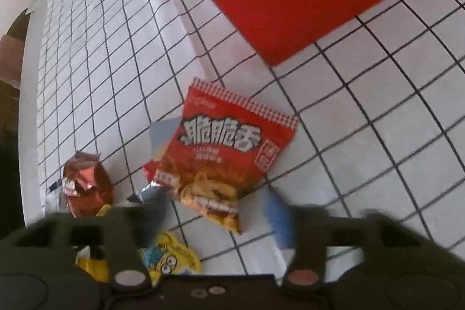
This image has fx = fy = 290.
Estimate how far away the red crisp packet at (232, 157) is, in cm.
21.9
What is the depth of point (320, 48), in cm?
23.7
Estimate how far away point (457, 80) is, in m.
0.168
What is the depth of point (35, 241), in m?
0.069
